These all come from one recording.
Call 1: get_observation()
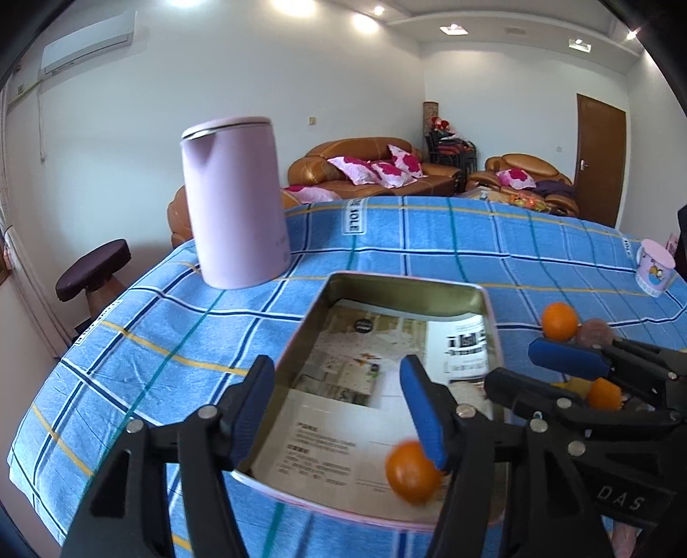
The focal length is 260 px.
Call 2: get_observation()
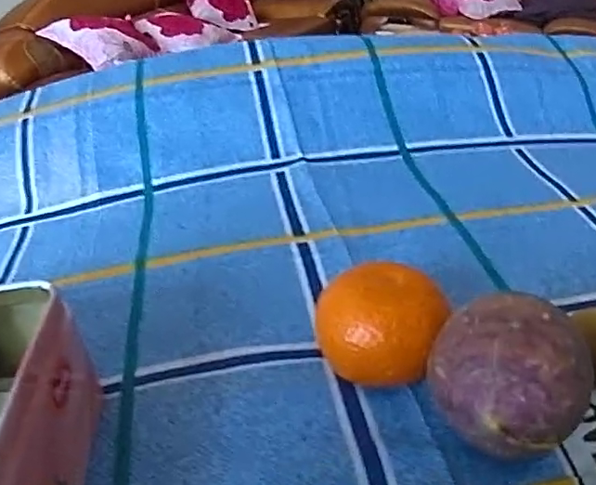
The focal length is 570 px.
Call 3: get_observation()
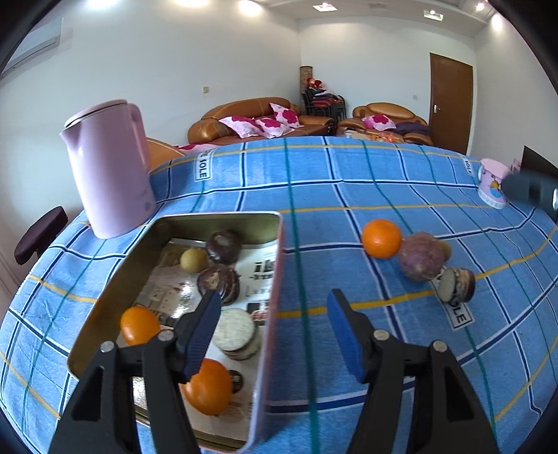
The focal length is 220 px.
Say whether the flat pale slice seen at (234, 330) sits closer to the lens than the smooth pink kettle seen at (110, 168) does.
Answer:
yep
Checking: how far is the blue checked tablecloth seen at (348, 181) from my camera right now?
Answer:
about 34.7 cm
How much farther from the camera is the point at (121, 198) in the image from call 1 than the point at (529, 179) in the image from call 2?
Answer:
102.8 cm
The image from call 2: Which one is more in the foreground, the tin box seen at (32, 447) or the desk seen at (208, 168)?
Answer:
the tin box
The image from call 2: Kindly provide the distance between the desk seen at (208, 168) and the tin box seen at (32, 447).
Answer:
about 22.8 cm
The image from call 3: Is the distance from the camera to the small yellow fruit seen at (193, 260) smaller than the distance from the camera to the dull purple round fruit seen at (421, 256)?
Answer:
nope
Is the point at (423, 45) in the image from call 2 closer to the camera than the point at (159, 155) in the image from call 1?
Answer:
yep
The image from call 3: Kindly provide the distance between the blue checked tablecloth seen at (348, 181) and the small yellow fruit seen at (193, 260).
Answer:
about 28.4 cm
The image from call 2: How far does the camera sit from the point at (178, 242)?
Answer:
about 28.2 cm
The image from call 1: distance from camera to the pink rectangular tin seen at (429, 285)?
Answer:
about 23.2 cm
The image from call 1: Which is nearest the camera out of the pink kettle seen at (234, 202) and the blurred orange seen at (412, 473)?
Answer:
the blurred orange
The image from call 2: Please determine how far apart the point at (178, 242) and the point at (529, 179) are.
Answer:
about 20.3 cm
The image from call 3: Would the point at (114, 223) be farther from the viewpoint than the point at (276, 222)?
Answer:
yep
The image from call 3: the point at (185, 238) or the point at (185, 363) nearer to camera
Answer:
the point at (185, 363)
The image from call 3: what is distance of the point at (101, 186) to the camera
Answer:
about 24.0 cm
